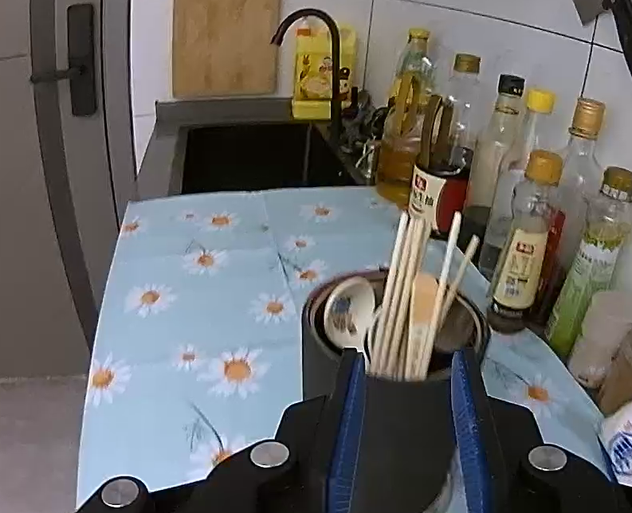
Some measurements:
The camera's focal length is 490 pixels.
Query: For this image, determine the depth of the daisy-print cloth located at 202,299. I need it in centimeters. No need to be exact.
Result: 55cm
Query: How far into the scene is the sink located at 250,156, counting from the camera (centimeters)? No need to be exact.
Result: 117cm
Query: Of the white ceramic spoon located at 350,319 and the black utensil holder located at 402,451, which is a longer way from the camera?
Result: The white ceramic spoon
